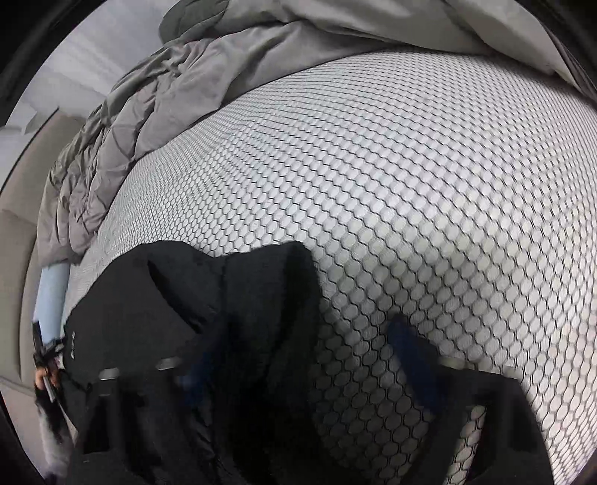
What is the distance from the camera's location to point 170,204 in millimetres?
255

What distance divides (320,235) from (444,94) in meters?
0.185

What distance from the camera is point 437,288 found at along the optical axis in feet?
0.355

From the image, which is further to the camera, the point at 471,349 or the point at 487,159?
the point at 487,159

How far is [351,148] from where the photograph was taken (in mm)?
164

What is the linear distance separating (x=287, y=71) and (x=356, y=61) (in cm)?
11.4

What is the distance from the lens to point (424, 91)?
15.6 centimetres

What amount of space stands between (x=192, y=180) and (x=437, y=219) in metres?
0.266

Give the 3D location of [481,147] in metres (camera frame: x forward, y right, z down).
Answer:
(0.118, 0.131, -0.080)

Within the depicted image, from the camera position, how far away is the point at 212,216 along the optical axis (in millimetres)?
201

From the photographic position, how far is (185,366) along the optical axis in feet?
0.227

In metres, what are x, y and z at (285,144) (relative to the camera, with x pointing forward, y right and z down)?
(0.197, -0.020, -0.103)

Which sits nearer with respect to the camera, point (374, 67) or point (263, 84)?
point (374, 67)

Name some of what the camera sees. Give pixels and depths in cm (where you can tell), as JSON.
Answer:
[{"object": "pants", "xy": [224, 317]}, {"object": "duvet", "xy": [168, 82], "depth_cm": 32.8}]

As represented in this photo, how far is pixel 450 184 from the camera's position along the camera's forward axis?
12.2 centimetres

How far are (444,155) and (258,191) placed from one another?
0.152 meters

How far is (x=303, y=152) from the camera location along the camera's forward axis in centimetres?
18.2

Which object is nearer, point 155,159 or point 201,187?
point 201,187
